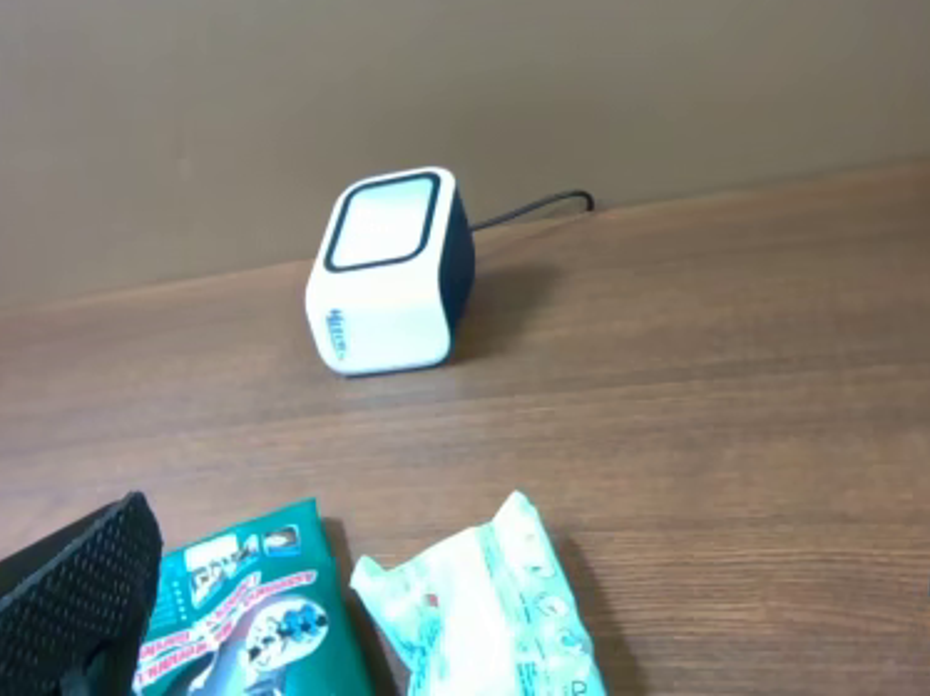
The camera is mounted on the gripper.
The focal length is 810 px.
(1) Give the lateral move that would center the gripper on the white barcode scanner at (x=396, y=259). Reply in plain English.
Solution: 0.09 m to the left, roughly.
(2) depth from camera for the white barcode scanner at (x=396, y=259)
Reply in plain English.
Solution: Roughly 0.49 m from the viewpoint.
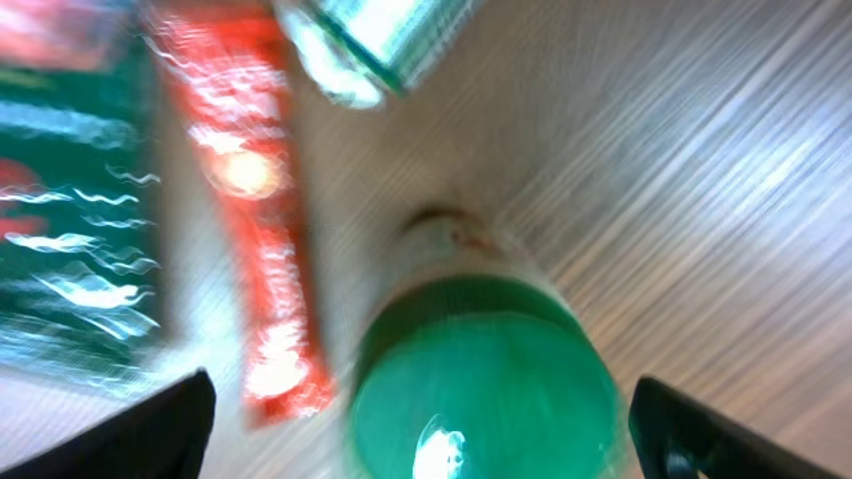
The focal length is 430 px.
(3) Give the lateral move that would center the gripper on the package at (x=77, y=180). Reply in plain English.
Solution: 0.14 m to the left, roughly.
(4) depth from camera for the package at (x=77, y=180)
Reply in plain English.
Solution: Roughly 0.17 m from the viewpoint.
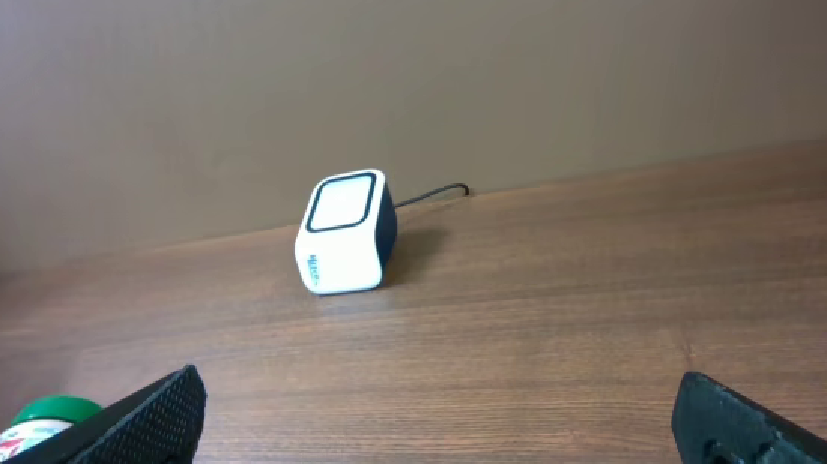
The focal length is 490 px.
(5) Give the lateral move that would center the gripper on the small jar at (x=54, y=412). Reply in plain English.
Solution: 0.27 m to the left, roughly.
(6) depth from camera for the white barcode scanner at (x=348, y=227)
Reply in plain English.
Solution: Roughly 0.49 m from the viewpoint.
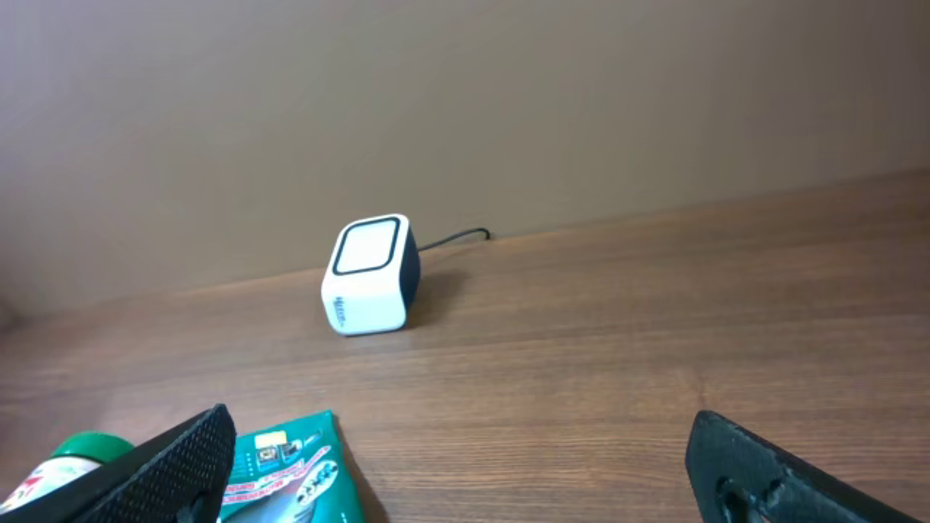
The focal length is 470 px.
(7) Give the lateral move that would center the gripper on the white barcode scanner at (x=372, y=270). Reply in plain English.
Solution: 0.09 m to the left, roughly.
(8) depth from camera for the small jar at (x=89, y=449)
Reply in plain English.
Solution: Roughly 0.34 m from the viewpoint.
